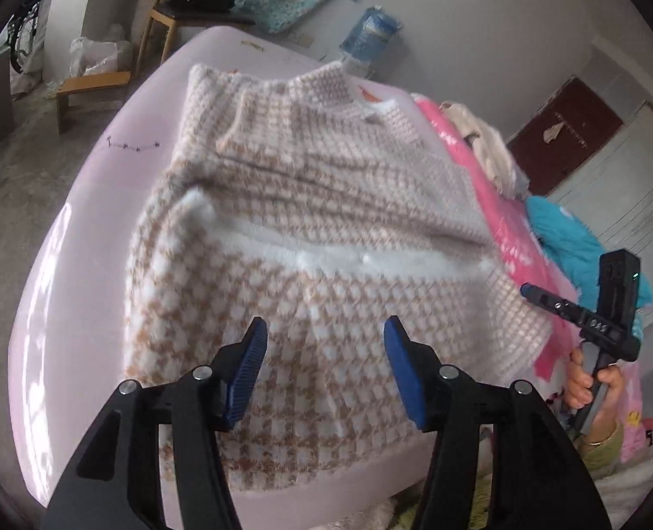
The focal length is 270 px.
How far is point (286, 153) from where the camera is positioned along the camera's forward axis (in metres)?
0.183

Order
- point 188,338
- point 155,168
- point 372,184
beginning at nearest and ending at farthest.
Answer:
point 188,338
point 155,168
point 372,184

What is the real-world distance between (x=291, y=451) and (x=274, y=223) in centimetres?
14.1

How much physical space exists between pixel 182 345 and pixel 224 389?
4.7 centimetres

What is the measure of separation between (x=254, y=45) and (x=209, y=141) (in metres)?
0.381

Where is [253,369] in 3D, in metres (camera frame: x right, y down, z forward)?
(-0.027, 0.039, 0.092)

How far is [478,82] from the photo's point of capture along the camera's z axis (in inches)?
70.72

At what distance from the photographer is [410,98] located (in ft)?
1.987

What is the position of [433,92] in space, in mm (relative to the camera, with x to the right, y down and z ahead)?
(974, -1556, 1884)

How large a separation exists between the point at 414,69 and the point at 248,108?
7.262ft

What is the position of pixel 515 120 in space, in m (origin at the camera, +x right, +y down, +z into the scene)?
(2.338, -1.760, 2.287)

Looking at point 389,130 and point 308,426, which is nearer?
point 308,426

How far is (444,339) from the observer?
0.193 metres

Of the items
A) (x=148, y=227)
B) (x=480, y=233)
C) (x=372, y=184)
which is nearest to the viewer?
(x=148, y=227)

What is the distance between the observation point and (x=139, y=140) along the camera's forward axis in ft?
0.525

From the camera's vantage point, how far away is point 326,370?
0.139 metres

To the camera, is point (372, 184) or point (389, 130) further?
point (389, 130)

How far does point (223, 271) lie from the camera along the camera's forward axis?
140 millimetres

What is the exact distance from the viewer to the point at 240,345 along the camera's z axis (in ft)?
0.307

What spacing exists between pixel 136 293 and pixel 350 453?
14.6 centimetres

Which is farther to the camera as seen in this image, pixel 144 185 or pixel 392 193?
pixel 392 193

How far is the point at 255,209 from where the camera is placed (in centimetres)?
17.7

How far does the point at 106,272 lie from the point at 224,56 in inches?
14.48
